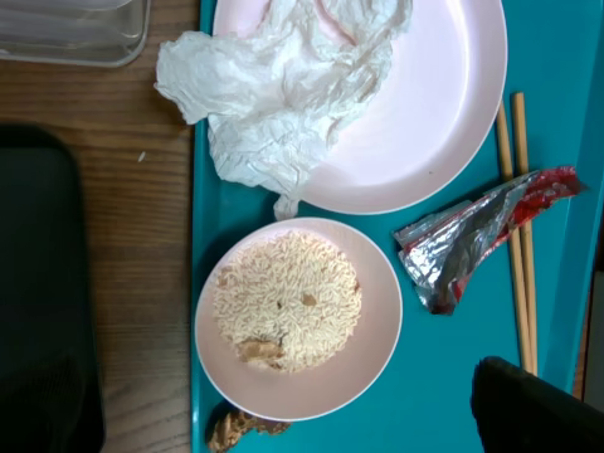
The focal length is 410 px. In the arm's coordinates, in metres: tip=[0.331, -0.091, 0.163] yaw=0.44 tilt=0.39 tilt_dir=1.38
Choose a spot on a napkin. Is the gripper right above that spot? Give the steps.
Napkin: at (278, 88)
Where the gripper would land: (213, 245)
Error right in the image ≈ 0.037 m
Error up in the image ≈ 0.093 m
Image right, in the arm's axes = (cos(yaw), sin(yaw)) = (cos(0.44), sin(0.44)) = (0.905, 0.426)
Image up, in the arm's axes = (-sin(yaw), cos(yaw)) = (-0.426, 0.905)
Move = error right × image right + error up × image up = 0.037 × (0.905, 0.426) + 0.093 × (-0.426, 0.905) = (-0.006, 0.100) m
Goal = tip + move = (0.331, -0.091) + (-0.006, 0.100) = (0.325, 0.009) m
Length of the move = √((-0.006)² + 0.100²) = 0.100 m
Lined up (within 0.02 m)? 0.100 ≥ 0.02, so no
